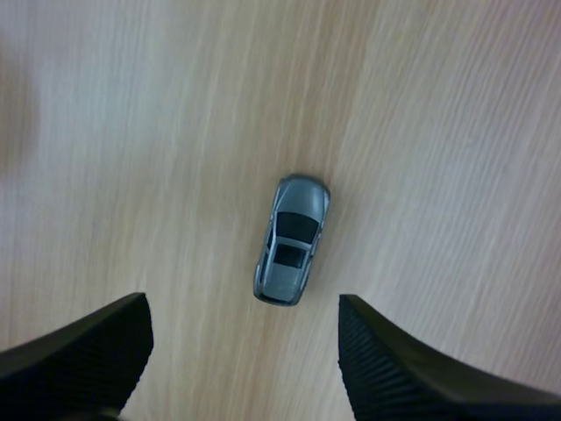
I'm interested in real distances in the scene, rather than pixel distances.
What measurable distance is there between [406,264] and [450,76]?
9.4 cm

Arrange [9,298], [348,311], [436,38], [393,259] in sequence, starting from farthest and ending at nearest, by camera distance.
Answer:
[9,298], [393,259], [436,38], [348,311]

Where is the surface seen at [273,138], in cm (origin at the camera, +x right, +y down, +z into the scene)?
(-0.5, -3.7, 16.8)

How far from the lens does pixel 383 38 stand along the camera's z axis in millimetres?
154

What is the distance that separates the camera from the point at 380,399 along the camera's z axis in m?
0.078

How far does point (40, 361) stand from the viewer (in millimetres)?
67

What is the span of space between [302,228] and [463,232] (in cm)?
8.4

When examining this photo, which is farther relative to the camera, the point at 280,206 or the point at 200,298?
the point at 200,298

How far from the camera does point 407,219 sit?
6.83 inches

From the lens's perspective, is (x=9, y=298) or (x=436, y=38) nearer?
(x=436, y=38)

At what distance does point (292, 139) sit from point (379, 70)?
5.1cm

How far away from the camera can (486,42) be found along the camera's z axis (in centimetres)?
15.2

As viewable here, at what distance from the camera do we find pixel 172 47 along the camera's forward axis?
0.526ft

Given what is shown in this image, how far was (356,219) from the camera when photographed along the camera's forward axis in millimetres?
175

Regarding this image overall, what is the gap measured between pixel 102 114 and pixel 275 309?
0.448 ft

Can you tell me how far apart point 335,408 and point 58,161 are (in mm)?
211

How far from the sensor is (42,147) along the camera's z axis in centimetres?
17.6

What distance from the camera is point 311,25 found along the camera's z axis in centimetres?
15.4

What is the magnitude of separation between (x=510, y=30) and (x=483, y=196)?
0.076 m

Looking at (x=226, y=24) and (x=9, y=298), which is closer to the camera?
(x=226, y=24)

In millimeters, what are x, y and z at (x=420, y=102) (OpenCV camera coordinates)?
(65, -53, 160)

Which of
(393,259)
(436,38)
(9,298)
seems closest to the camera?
(436,38)

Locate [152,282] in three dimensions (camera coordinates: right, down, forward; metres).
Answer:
(-0.073, 0.039, 0.191)
